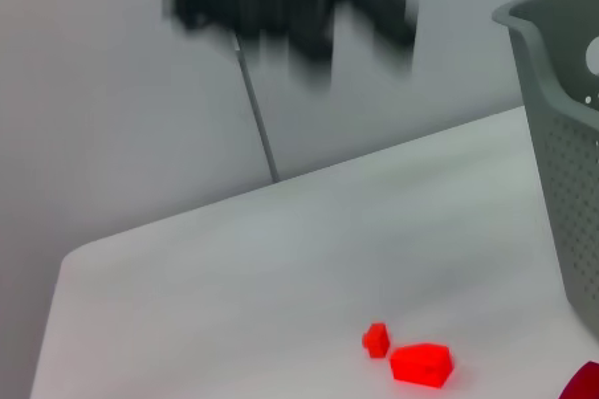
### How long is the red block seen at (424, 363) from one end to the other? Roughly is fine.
Approx. 4 cm.

